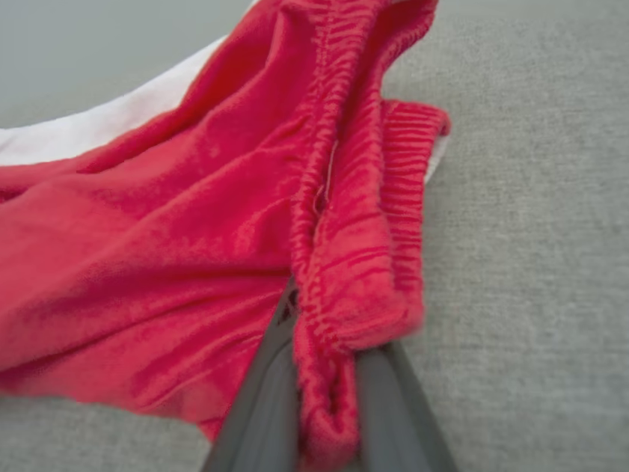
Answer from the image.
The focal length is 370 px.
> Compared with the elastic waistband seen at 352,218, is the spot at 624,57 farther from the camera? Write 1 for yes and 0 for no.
1
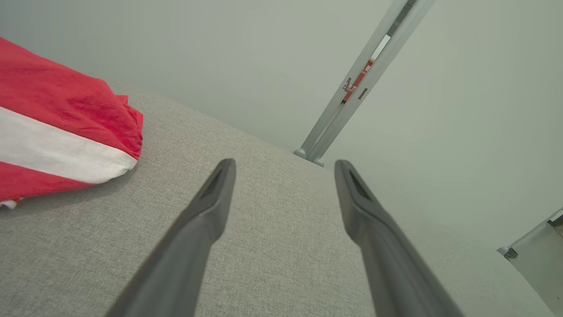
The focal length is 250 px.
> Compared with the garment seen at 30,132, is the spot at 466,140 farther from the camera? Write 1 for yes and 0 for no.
1
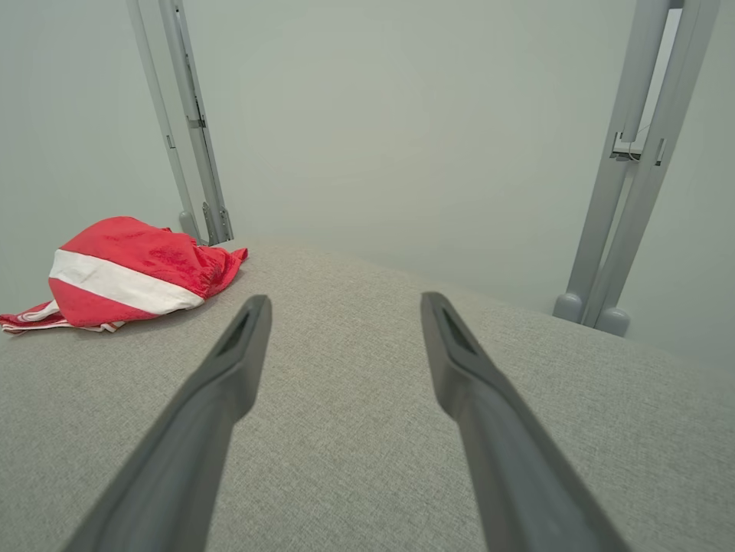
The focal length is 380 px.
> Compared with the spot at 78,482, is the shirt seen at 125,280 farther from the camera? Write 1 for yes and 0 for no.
1
